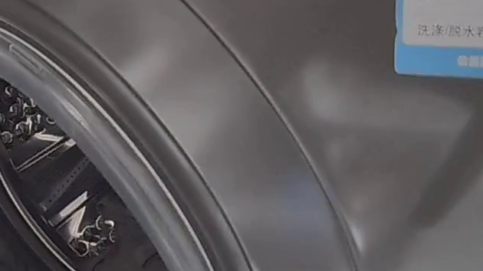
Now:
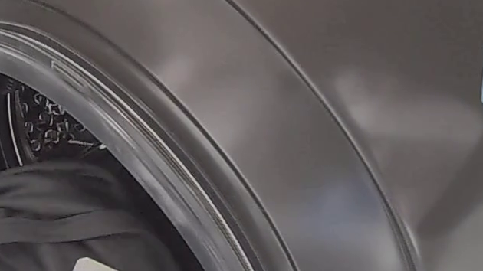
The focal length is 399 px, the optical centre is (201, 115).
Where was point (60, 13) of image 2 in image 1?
[21, 1]
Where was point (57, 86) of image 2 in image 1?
[16, 71]
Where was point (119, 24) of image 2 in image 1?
[74, 11]
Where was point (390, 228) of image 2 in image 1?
[328, 209]
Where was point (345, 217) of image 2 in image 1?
[284, 195]
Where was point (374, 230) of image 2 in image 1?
[314, 210]
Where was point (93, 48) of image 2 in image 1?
[51, 35]
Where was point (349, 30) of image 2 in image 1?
[280, 15]
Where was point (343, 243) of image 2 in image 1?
[285, 221]
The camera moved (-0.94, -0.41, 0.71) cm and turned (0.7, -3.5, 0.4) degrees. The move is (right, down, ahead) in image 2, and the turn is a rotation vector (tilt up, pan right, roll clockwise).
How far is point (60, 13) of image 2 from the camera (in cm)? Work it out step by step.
Match in image 1: (21, 1)
Lens distortion: too large to triangulate
Depth ≈ 14.6 cm
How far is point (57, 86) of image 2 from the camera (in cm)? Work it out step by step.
Match in image 1: (16, 71)
Lens distortion: too large to triangulate
Depth ≈ 16.6 cm
